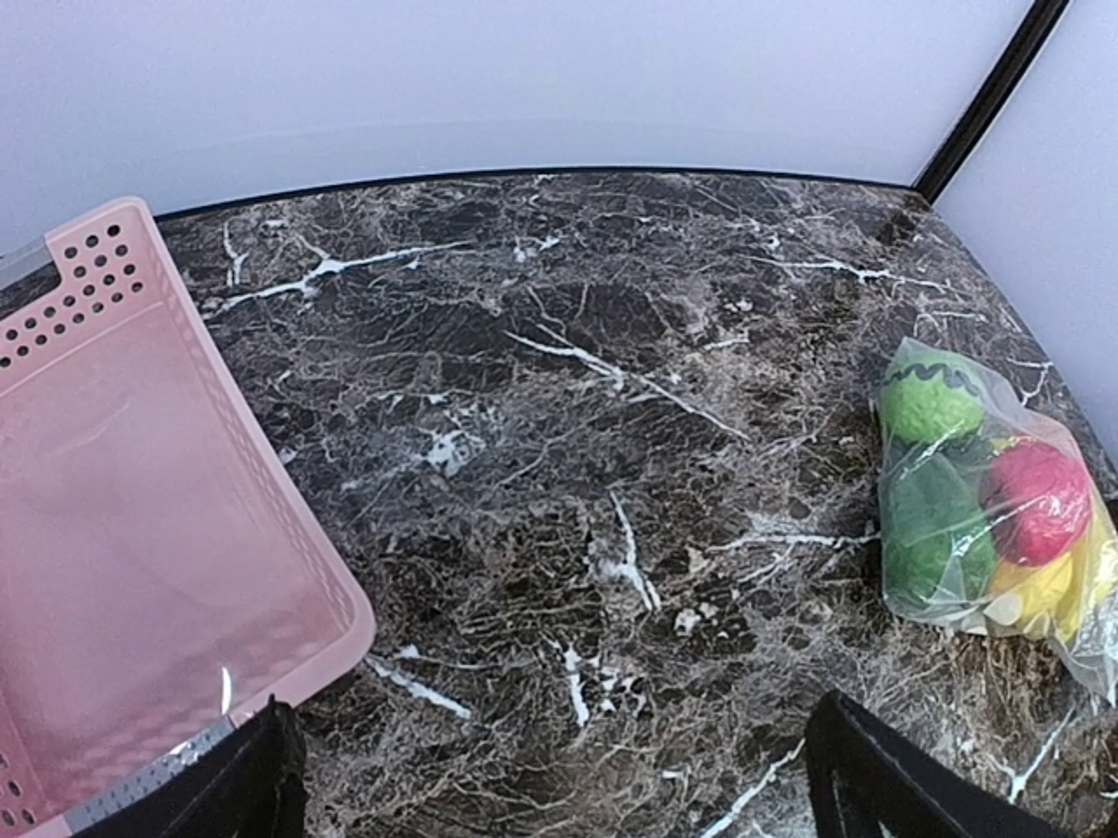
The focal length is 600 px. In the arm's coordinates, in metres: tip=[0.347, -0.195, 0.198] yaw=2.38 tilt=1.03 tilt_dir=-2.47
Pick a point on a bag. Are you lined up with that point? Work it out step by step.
Bag: at (1000, 542)
Where the gripper would land if it went straight down: (469, 763)
Offset right in the picture ≈ 0.276 m
Offset up in the picture ≈ 0.083 m
Picture right, in the arm's axes = (cos(yaw), sin(yaw)) = (cos(2.38), sin(2.38)) = (-0.724, 0.690)
Picture up, in the arm's axes = (-sin(yaw), cos(yaw)) = (-0.690, -0.724)
Move = offset right · picture right + offset up · picture up = 0.276 · (-0.724, 0.690) + 0.083 · (-0.690, -0.724) = (-0.257, 0.130) m
Target = tip + move = (0.347, -0.195) + (-0.257, 0.130) = (0.090, -0.065) m
Length of the move = √((-0.257)² + 0.130²) = 0.288 m
Lined up (within 0.02 m)? 0.288 ≥ 0.02, so no
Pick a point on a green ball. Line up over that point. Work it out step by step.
Green ball: at (933, 391)
Where the gripper would land if it went straight down: (469, 763)
Offset right in the picture ≈ 0.283 m
Offset up in the picture ≈ 0.197 m
Picture right, in the arm's axes = (cos(yaw), sin(yaw)) = (cos(2.38), sin(2.38)) = (-0.724, 0.690)
Picture up, in the arm's axes = (-sin(yaw), cos(yaw)) = (-0.690, -0.724)
Move = offset right · picture right + offset up · picture up = 0.283 · (-0.724, 0.690) + 0.197 · (-0.690, -0.724) = (-0.341, 0.053) m
Target = tip + move = (0.347, -0.195) + (-0.341, 0.053) = (0.006, -0.142) m
Length of the move = √((-0.341)² + 0.053²) = 0.345 m
Lined up to begin with (within 0.02 m)? 0.345 ≥ 0.02, so no
